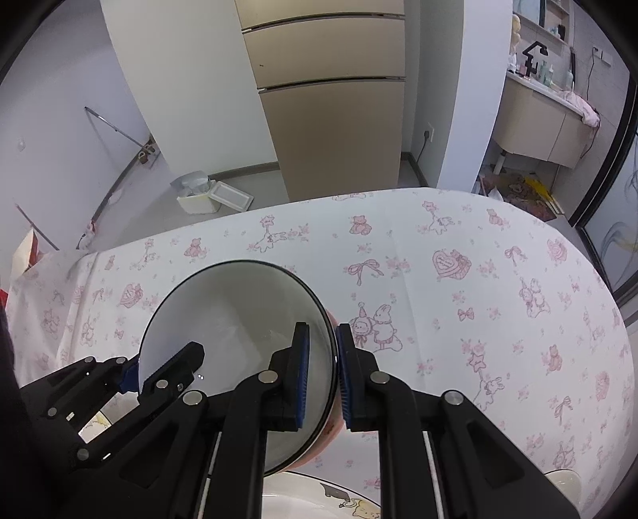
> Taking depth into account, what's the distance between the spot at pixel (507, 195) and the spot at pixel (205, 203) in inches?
74.9 in
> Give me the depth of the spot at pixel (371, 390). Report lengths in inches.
3.0 in
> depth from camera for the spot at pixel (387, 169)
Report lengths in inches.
38.6 in
